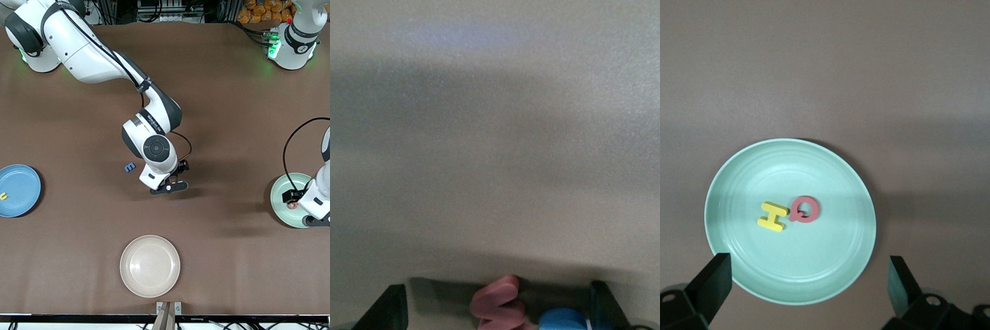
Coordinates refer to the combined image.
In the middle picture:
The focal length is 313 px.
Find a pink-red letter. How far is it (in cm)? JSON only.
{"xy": [501, 321], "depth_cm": 14.4}
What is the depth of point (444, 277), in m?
0.15
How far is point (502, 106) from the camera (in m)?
0.13
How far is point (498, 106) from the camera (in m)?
0.13
